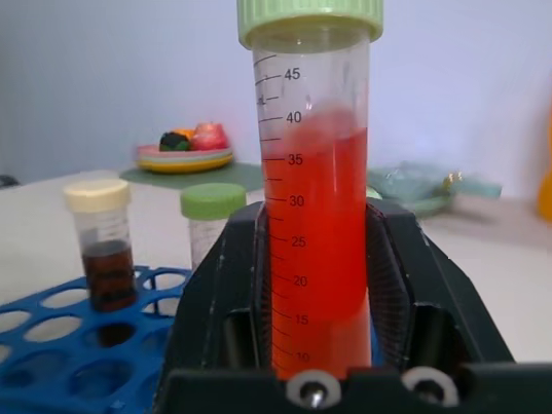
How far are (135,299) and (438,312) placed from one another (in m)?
0.212

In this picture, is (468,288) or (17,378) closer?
(468,288)

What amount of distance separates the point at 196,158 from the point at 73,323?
1.847 ft

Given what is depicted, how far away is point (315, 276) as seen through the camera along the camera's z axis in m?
0.096

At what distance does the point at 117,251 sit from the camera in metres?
0.227

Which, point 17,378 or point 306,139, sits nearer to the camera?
point 306,139

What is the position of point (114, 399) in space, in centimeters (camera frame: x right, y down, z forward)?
(-6.7, 8.0, 16.8)

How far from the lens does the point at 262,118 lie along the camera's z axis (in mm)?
95

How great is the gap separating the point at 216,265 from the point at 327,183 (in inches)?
1.26

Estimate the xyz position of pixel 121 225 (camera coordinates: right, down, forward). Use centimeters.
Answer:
(-8.6, 1.0, 22.8)

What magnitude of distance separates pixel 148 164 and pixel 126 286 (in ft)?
1.895

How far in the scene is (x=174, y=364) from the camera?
65 mm

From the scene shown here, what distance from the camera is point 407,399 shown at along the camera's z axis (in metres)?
0.052

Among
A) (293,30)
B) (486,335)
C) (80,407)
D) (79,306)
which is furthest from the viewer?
(79,306)

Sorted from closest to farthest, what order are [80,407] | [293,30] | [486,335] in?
[486,335], [293,30], [80,407]

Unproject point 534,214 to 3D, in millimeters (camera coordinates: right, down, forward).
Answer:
(336, 9, 518)

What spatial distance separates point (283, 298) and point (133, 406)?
10.7cm

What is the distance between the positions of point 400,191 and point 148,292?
0.352m

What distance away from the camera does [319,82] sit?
0.277 feet

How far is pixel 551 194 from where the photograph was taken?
48.8 centimetres

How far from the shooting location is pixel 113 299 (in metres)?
0.230

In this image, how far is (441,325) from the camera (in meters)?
0.065

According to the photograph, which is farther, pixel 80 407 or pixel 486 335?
pixel 80 407
